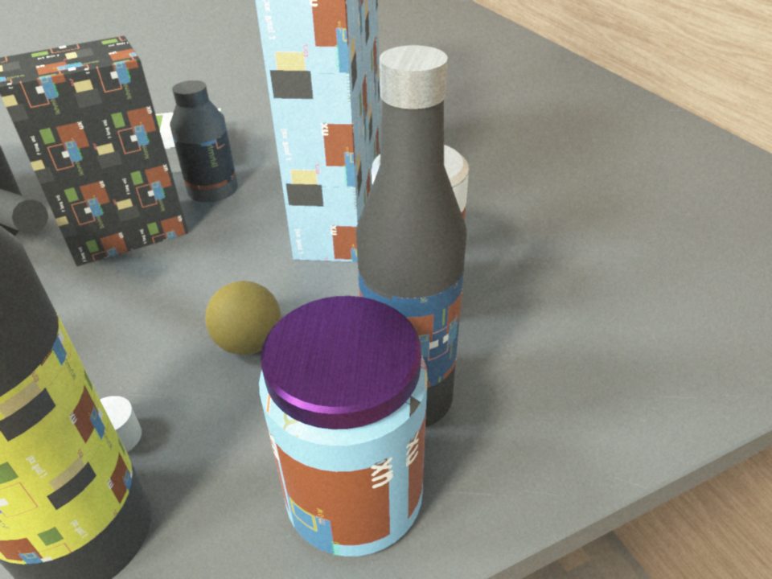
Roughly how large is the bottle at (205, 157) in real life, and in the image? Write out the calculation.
Physical size: about 11.3 cm
Endpoints: (186, 80), (216, 200)
Size in pixels = sqrt((216 - 186)^2 + (200 - 80)^2) = 124 px
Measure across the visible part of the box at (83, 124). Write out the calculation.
Physical size: about 17.0 cm
Endpoints: (62, 47), (119, 253)
Size in pixels = sqrt((119 - 62)^2 + (253 - 47)^2) = 214 px
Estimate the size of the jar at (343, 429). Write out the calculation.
Physical size: about 14.0 cm
Endpoints: (343, 296), (343, 555)
Size in pixels = 555 - 296 = 259 px
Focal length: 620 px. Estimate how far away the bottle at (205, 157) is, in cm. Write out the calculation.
Distance from the camera = focal length * physical size / size in pixels = 620 * 11.3 / 124 = 56.5 cm
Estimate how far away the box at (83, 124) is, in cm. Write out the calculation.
Distance from the camera = focal length * physical size / size in pixels = 620 * 17.0 / 214 = 49.3 cm
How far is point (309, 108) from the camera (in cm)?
44.6
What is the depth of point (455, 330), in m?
0.37
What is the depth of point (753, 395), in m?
0.42
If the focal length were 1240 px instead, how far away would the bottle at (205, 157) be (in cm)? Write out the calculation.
Distance from the camera = focal length * physical size / size in pixels = 1240 * 11.3 / 124 = 113.0 cm
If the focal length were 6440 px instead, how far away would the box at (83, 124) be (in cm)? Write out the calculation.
Distance from the camera = focal length * physical size / size in pixels = 6440 * 17.0 / 214 = 511.6 cm
